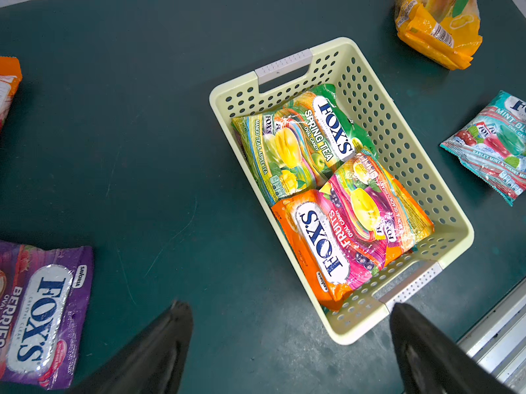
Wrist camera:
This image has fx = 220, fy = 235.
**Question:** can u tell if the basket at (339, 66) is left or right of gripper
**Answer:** right

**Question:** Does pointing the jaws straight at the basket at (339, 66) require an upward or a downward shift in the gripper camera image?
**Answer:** up

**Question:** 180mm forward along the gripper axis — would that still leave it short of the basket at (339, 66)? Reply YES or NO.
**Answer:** YES

